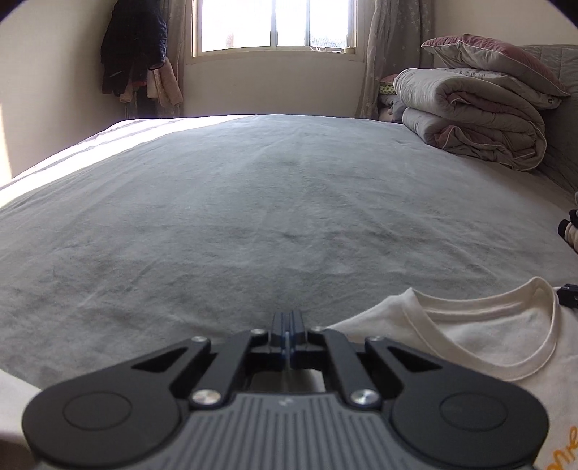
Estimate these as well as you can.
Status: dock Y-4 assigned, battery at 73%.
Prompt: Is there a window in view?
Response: Yes, there is a window at the back of the room.

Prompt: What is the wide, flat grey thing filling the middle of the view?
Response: It is a bed with a grey sheet.

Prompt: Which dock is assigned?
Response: The assigned dock is Y-4.

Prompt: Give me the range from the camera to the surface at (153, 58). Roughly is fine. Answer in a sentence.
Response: The surface at (153, 58) has a depth from the camera of 1437 mm.

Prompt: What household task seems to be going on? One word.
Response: Laundry

